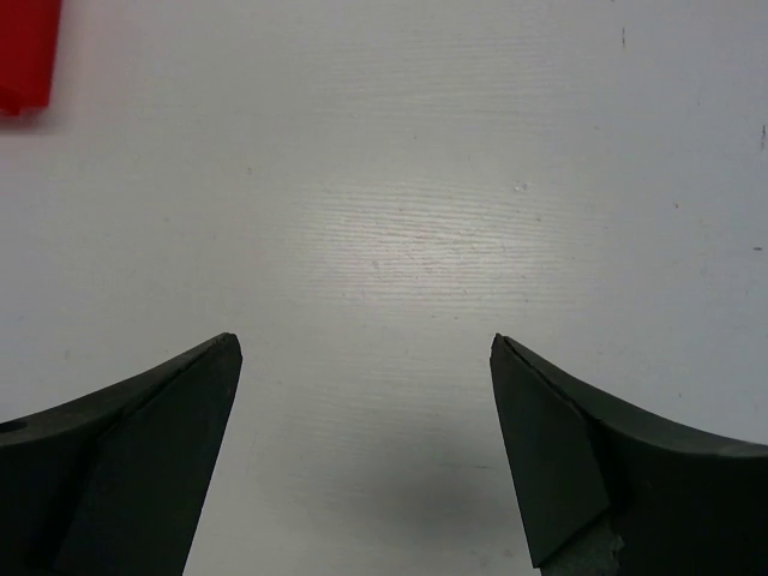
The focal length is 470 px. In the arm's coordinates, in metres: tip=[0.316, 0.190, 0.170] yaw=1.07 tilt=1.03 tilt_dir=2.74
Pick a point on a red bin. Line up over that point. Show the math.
Red bin: at (27, 54)
Where the gripper would land: (415, 353)
Error right in the picture ~ -0.285 m
Error up in the picture ~ 0.218 m
Picture right, in the arm's axes = (cos(yaw), sin(yaw)) = (cos(1.07), sin(1.07)) = (0.480, 0.877)
Picture up, in the arm's axes = (-sin(yaw), cos(yaw)) = (-0.877, 0.480)
Move = error right * picture right + error up * picture up = -0.285 * (0.480, 0.877) + 0.218 * (-0.877, 0.480) = (-0.328, -0.145) m
Goal = tip + move = (0.316, 0.190) + (-0.328, -0.145) = (-0.012, 0.045) m
Length of the move = sqrt((-0.328)**2 + (-0.145)**2) = 0.359 m
Lined up already (within 0.02 m)? 0.359 >= 0.02, so no
